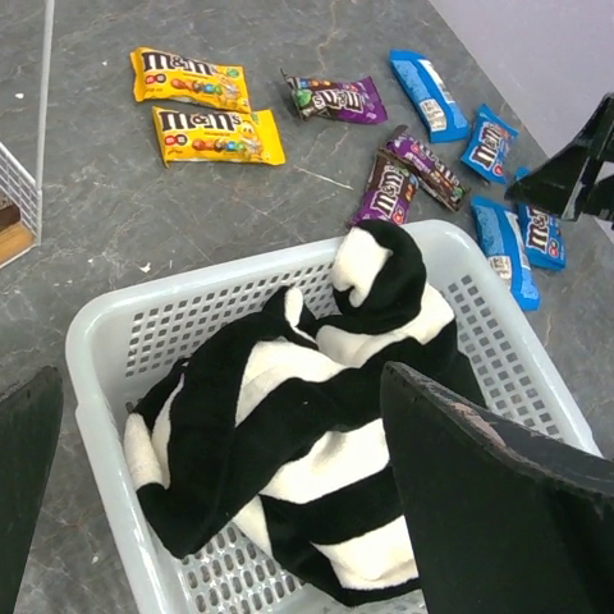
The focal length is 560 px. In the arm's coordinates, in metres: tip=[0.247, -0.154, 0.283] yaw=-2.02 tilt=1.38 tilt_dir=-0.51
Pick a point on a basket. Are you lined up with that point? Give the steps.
Basket: pixel (99, 346)
Spot straight below the gripper: (126, 486)
Offset right in the picture ≈ -0.021 m
Offset up in the picture ≈ 0.083 m
Picture right, in the arm's axes = (cos(yaw), sin(yaw)) = (cos(-2.02), sin(-2.02)) = (-0.434, -0.901)
Picture up, in the arm's axes = (-sin(yaw), cos(yaw)) = (0.901, -0.434)
Move = offset right * picture right + offset up * picture up = -0.021 * (-0.434, -0.901) + 0.083 * (0.901, -0.434) = (0.084, -0.017) m
New position = tip + move = (0.247, -0.154) + (0.084, -0.017) = (0.331, -0.171) m
Length of the move = sqrt(0.084^2 + (-0.017)^2) = 0.086 m
Lined up (within 0.02 m)? 0.086 >= 0.02, so no
